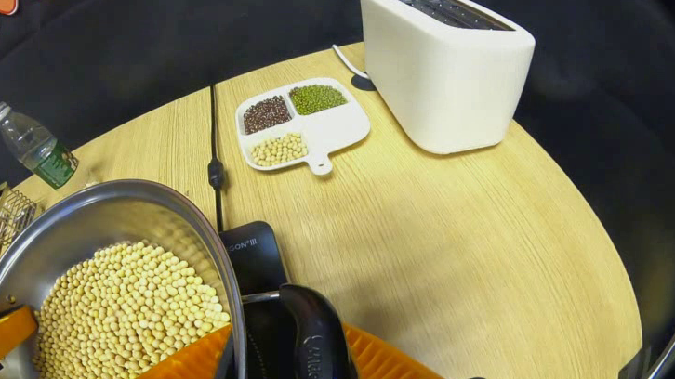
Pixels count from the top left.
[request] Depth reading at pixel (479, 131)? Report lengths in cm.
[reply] 26.5
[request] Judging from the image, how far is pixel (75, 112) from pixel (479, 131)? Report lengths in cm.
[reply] 66.3
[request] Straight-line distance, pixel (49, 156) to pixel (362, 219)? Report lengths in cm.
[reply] 38.1
